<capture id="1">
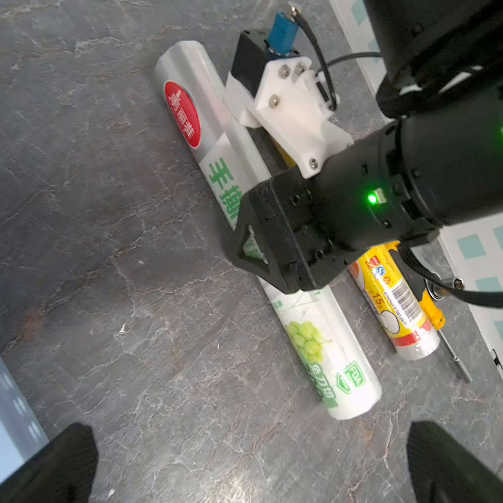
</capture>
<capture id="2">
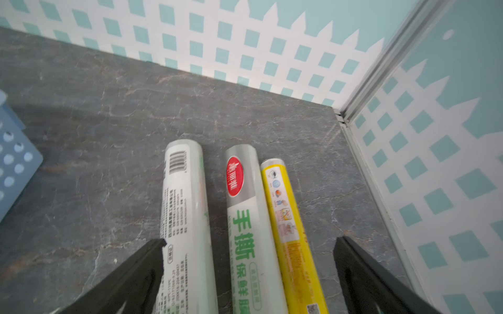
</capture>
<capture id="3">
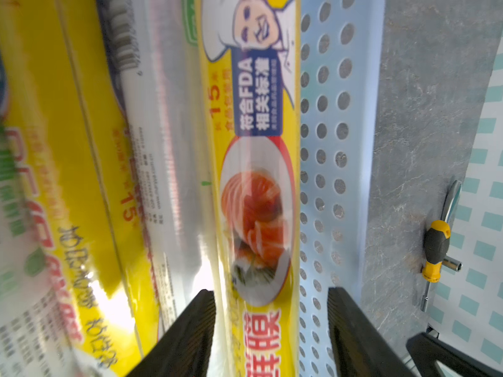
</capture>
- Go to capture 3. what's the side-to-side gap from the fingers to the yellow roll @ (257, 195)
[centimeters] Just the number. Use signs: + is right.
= -0.4
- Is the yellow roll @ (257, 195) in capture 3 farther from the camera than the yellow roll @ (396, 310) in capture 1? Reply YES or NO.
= NO
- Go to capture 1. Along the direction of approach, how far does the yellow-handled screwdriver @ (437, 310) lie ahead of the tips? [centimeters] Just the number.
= 21.7
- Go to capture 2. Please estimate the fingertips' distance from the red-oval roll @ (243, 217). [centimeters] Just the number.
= 9.4
